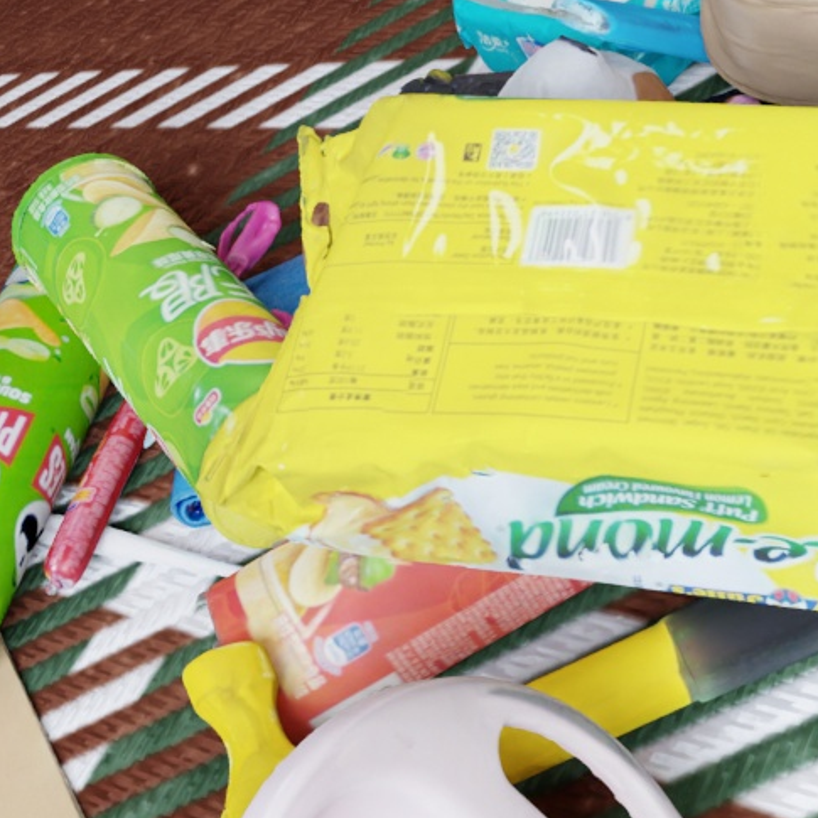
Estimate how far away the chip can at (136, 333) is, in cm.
63.7
